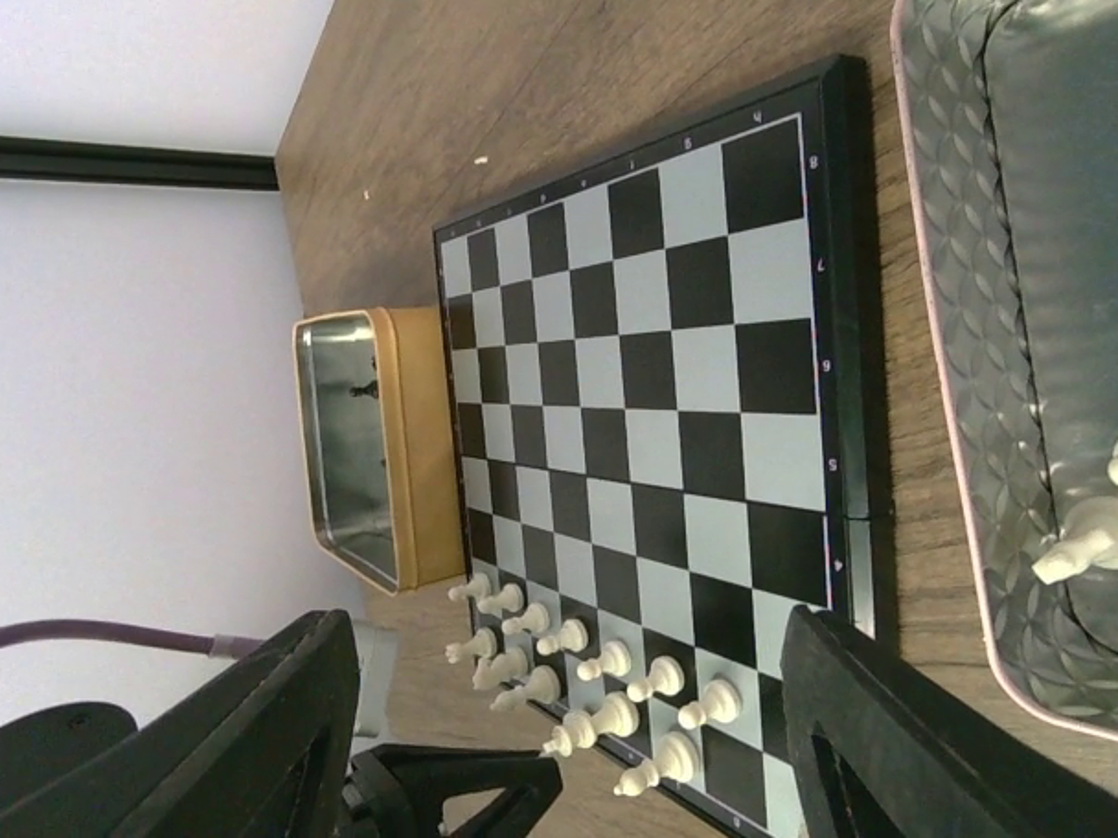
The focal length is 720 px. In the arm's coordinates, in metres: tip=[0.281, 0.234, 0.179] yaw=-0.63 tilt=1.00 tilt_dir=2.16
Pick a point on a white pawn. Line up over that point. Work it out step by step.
White pawn: at (677, 756)
Spot straight below the gripper: (1082, 481)
Gap right in the picture: about -0.122 m
Gap up in the picture: about -0.141 m
Picture right, in the arm's axes = (cos(yaw), sin(yaw)) = (cos(-0.63), sin(-0.63)) = (0.808, -0.589)
Picture up, in the arm's axes = (-sin(yaw), cos(yaw)) = (0.589, 0.808)
Move = gap right * picture right + gap up * picture up = -0.122 * (0.808, -0.589) + (-0.141) * (0.589, 0.808) = (-0.182, -0.042) m
New position = tip + move = (0.281, 0.234) + (-0.182, -0.042) = (0.099, 0.192) m
Length of the move = sqrt((-0.182)^2 + (-0.042)^2) = 0.187 m
Lined up already (within 0.02 m)? 0.187 >= 0.02, so no
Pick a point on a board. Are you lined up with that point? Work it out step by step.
Board: at (664, 337)
Spot straight below the gripper: (1082, 481)
Gap right in the picture: about -0.139 m
Gap up in the picture: about 0.030 m
Picture right, in the arm's axes = (cos(yaw), sin(yaw)) = (cos(-0.63), sin(-0.63)) = (0.808, -0.589)
Picture up, in the arm's axes = (-sin(yaw), cos(yaw)) = (0.589, 0.808)
Move = gap right * picture right + gap up * picture up = -0.139 * (0.808, -0.589) + 0.030 * (0.589, 0.808) = (-0.095, 0.106) m
New position = tip + move = (0.281, 0.234) + (-0.095, 0.106) = (0.186, 0.340) m
Length of the move = sqrt((-0.095)^2 + 0.106^2) = 0.142 m
Lined up (within 0.02 m)? 0.142 >= 0.02, so no
